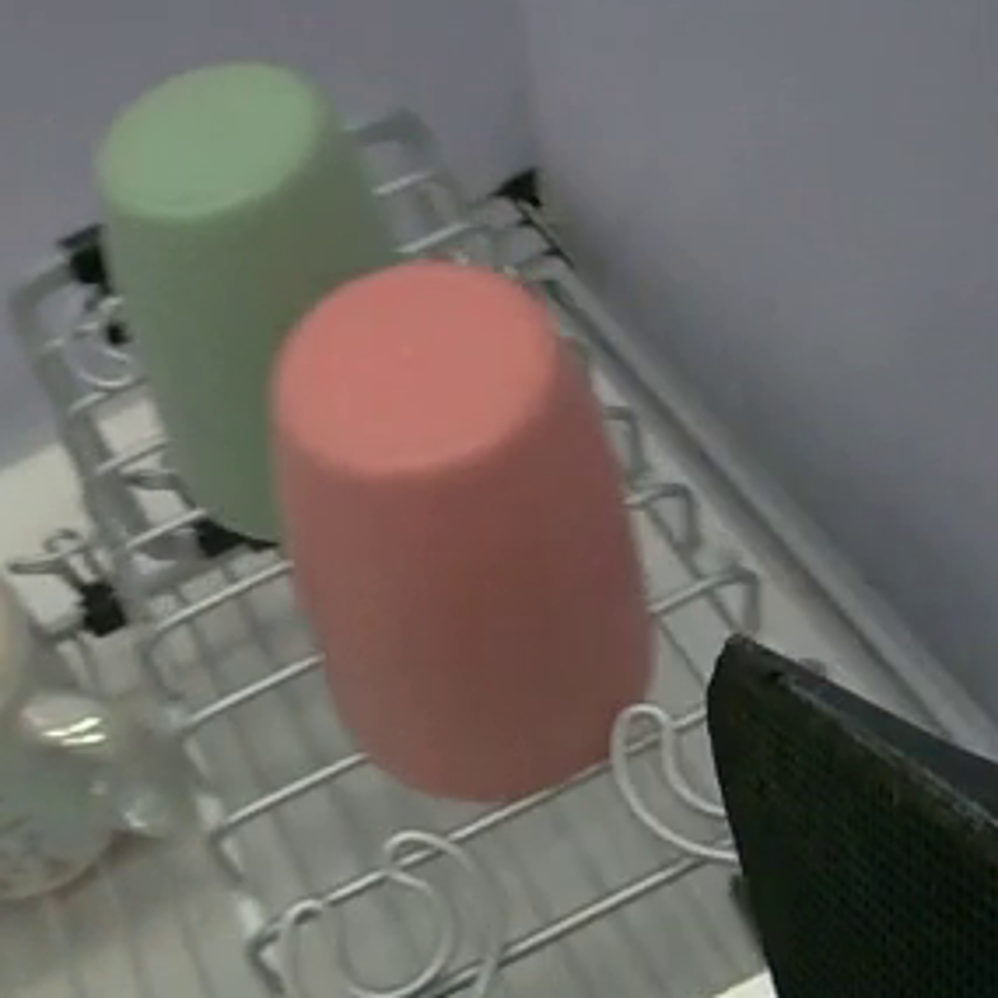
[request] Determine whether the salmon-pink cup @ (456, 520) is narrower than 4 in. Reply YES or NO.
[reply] YES.
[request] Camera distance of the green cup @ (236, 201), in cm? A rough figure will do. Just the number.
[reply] 29
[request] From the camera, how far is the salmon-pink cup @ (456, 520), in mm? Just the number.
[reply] 242
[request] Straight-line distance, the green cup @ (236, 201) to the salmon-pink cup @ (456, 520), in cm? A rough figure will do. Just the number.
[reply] 9
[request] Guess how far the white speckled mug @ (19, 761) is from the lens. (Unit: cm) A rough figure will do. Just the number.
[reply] 46
